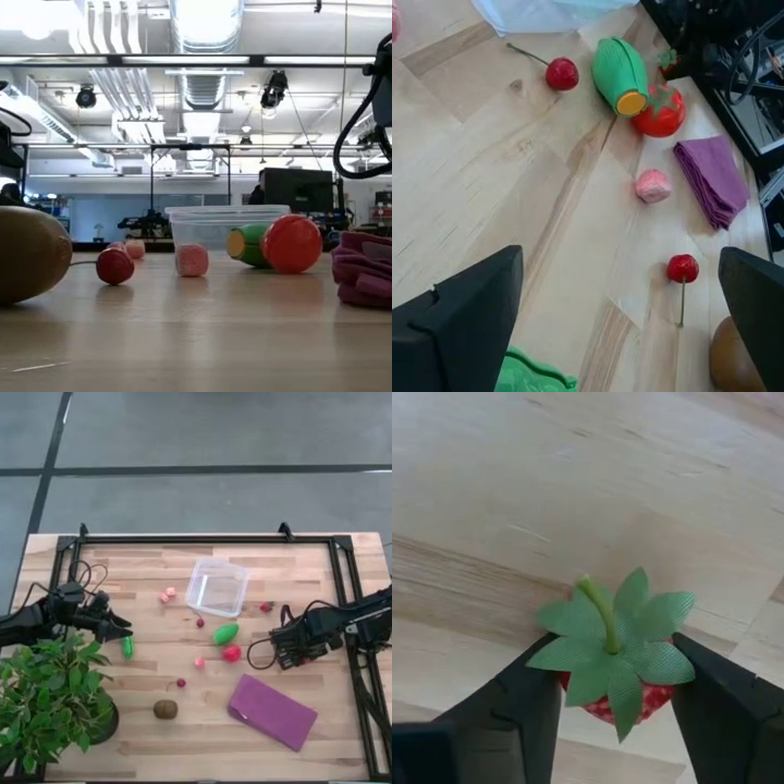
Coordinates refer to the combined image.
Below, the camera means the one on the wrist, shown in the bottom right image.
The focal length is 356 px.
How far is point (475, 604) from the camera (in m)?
0.10
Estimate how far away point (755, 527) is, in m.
0.10
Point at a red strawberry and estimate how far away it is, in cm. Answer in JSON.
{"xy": [612, 659], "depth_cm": 8.9}
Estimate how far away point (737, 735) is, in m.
0.07
